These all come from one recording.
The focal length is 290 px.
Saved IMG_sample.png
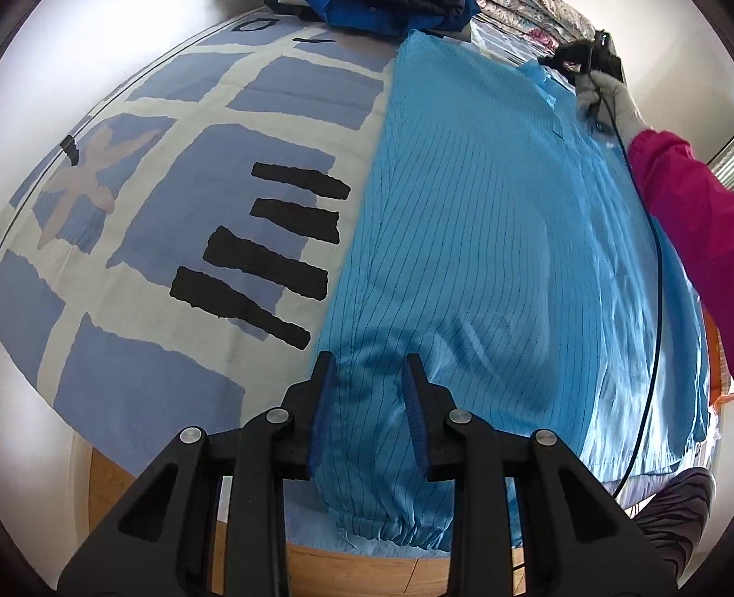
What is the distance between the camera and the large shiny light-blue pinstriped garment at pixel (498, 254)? About 161 mm
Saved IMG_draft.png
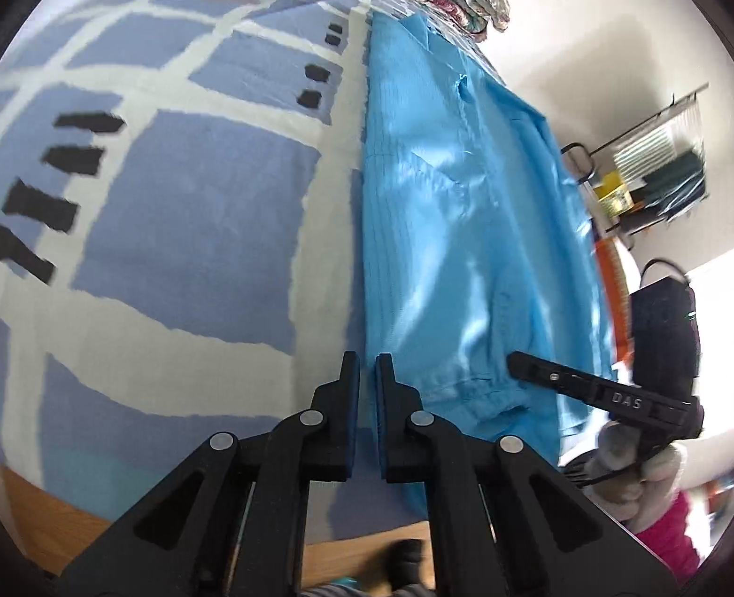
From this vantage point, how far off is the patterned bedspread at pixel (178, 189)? About 128 mm
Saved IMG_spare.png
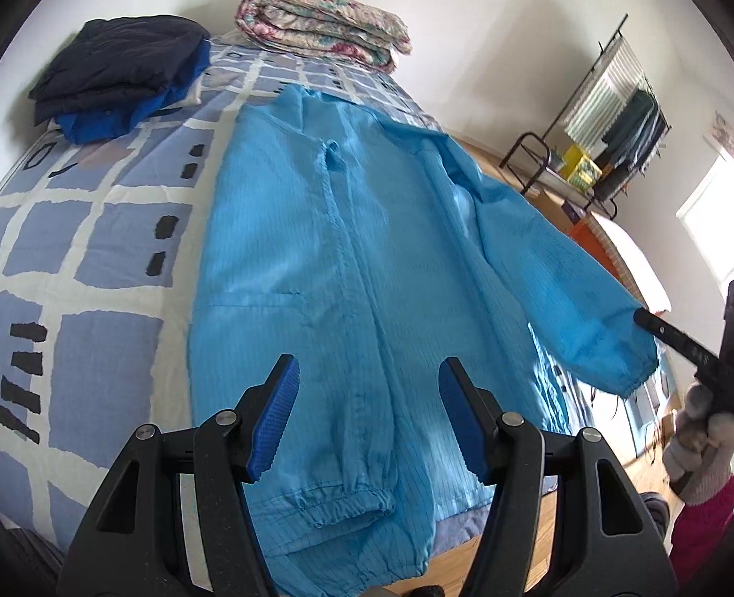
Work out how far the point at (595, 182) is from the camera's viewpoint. About 1633 mm
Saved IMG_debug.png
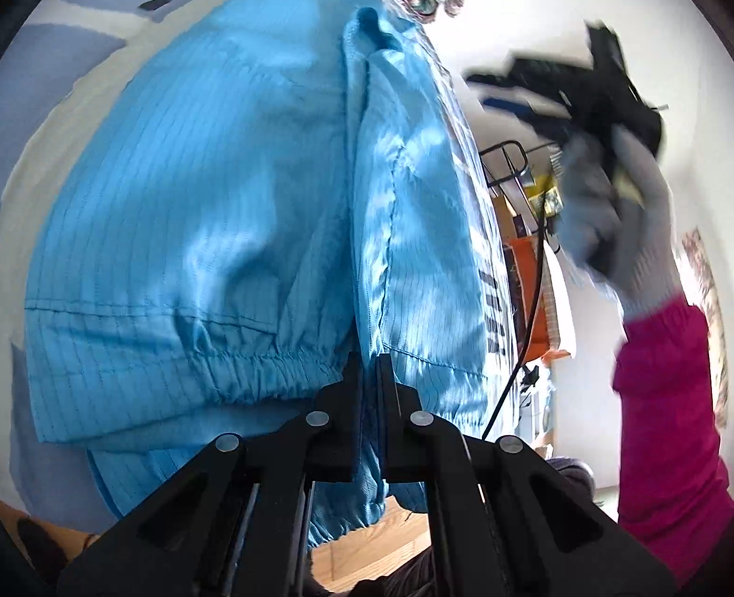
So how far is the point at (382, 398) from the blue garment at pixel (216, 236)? About 93 mm
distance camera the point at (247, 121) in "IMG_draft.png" About 159 mm
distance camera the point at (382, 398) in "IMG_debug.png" About 97 mm
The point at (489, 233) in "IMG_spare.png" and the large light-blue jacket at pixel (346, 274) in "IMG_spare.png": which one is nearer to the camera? The large light-blue jacket at pixel (346, 274) in "IMG_spare.png"
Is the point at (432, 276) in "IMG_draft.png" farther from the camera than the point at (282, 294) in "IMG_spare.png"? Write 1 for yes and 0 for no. 0
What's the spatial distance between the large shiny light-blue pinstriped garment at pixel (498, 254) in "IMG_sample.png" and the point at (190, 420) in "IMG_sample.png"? About 188 mm
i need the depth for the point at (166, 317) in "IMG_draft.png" About 112 mm
